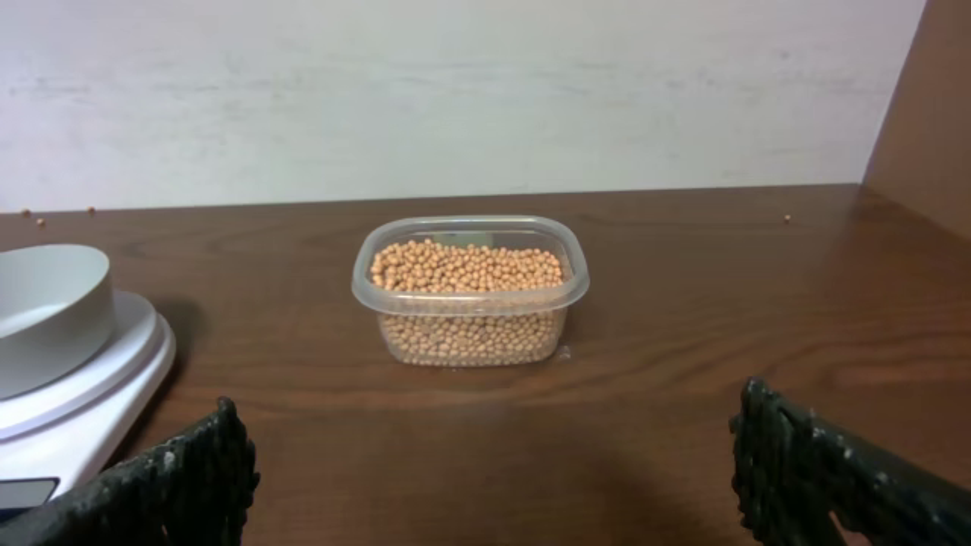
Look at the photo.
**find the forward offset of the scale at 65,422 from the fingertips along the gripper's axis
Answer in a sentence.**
Along where the gripper points, the separation between its tips and the scale at 65,422 is 0.147m.

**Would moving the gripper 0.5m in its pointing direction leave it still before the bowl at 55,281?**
No.

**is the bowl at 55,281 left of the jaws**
Yes.

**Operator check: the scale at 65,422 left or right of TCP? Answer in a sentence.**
For alignment with the scale at 65,422, the direction of travel is left.

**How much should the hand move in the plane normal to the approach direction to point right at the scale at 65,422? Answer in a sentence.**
The in-plane displacement from the gripper axis to the scale at 65,422 amounts to 0.242m left and 0.127m down.

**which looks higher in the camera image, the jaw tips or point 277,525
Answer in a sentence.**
In the camera image, the jaw tips appear higher than point 277,525.

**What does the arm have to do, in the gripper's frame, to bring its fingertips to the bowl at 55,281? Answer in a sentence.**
The fingertips will meet the bowl at 55,281 after a gripper-frame move of 0.299m left, 0.077m down and 0.232m forward.

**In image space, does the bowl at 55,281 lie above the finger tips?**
Yes.

